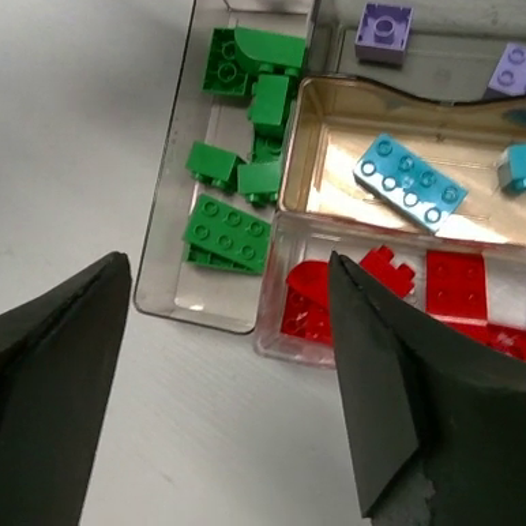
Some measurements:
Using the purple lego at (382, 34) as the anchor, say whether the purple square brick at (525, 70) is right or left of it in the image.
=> right
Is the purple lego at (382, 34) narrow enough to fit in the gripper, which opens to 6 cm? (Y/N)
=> Y
